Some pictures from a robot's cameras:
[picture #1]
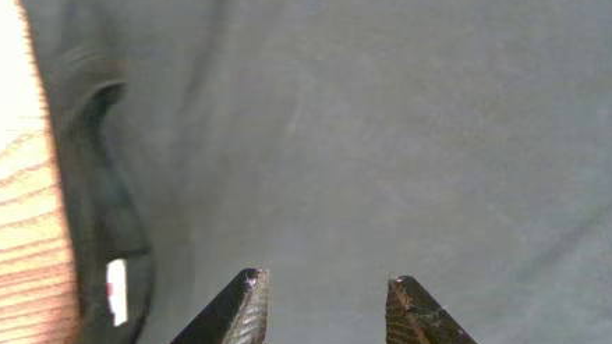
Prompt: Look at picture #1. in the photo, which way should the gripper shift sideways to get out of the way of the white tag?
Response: right

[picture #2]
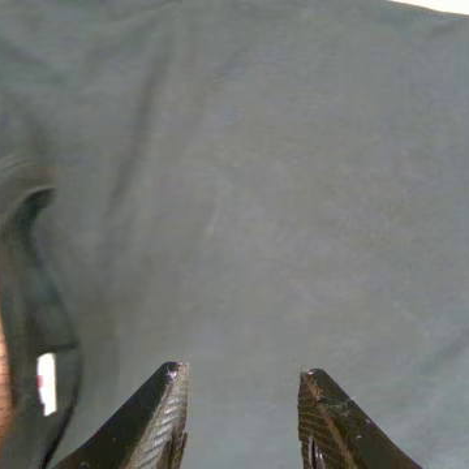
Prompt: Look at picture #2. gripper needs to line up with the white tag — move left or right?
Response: left

